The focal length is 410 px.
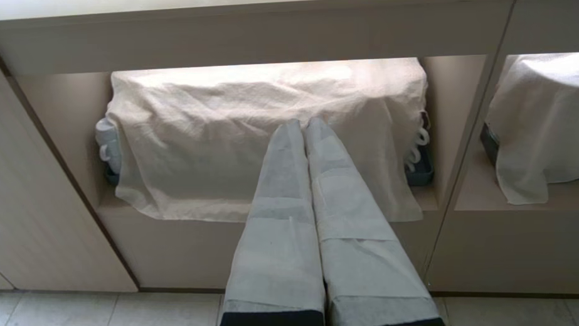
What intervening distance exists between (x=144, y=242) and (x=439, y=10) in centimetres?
85.2

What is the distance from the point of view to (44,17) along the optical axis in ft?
1.95

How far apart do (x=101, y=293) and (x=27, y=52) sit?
849 mm

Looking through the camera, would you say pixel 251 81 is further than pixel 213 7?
Yes

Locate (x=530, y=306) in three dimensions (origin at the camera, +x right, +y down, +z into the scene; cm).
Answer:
(66.4, 39.7, 115.9)

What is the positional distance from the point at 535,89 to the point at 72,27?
2.882ft

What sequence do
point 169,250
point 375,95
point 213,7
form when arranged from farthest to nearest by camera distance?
point 169,250 > point 375,95 > point 213,7

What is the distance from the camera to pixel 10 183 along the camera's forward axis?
861mm

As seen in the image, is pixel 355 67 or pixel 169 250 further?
pixel 169 250

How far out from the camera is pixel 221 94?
36.58 inches

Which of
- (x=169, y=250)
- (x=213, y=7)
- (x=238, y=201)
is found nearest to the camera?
(x=213, y=7)

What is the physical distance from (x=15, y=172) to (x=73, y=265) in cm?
37.8

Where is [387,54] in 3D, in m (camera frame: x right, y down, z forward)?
(0.152, -0.169, 0.637)

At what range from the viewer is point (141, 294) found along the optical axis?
1226 mm

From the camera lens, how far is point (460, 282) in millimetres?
1123

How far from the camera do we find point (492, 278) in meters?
1.10

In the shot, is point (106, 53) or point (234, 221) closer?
point (106, 53)

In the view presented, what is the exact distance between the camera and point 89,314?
119.4 centimetres

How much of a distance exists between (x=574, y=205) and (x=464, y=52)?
514 mm

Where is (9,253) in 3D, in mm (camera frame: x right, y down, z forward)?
(-771, 248, 1075)

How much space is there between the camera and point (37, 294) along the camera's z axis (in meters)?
1.25

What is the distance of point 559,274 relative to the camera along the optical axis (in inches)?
42.59

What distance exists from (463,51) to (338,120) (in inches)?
11.58
